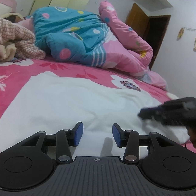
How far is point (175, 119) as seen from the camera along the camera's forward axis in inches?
6.39

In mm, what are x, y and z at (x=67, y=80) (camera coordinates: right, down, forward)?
(-84, -47, 298)

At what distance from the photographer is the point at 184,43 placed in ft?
4.43

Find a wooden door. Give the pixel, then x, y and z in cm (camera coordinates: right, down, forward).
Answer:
(137, 20), at (95.3, -186.3, 212.9)

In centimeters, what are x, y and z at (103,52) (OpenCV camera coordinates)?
(3.3, -25.4, 59.9)

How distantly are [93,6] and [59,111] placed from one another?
8.984ft

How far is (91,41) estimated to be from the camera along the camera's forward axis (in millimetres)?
652

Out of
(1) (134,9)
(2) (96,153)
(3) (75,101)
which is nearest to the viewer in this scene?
(2) (96,153)

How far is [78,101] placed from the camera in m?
0.22

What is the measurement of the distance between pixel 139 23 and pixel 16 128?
302.7cm

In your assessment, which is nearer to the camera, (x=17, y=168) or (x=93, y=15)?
(x=17, y=168)

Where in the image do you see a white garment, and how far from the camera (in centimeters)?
[70,102], 20.5 centimeters

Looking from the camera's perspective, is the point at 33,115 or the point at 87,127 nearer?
the point at 33,115

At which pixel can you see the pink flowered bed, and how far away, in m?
(6, 72), 0.239 m

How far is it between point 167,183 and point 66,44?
572 millimetres

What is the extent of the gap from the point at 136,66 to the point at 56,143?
0.75 meters

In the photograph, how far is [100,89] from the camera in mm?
324

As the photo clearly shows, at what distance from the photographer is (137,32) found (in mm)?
2357

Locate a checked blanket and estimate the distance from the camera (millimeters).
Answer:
[11,40], 321 millimeters

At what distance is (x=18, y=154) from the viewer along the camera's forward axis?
5.3 centimetres

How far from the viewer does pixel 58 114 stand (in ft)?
0.51
